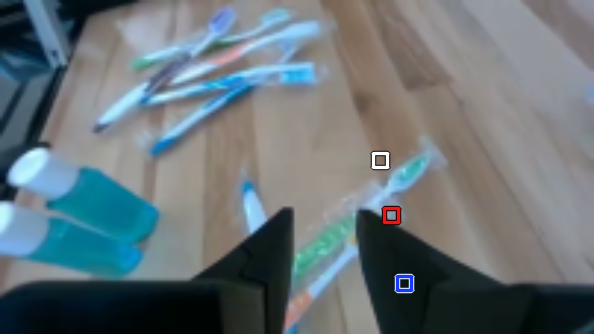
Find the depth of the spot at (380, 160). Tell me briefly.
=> The spot at (380, 160) lies at roughly 0.222 meters from the camera.
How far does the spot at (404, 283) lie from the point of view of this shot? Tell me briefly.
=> The distance from the camera to the spot at (404, 283) is 0.068 meters.
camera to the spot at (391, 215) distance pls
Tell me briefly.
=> The estimated depth of the spot at (391, 215) from the camera is 0.199 meters.
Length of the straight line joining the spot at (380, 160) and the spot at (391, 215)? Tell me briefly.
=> The straight-line distance between the spot at (380, 160) and the spot at (391, 215) is 0.044 meters.
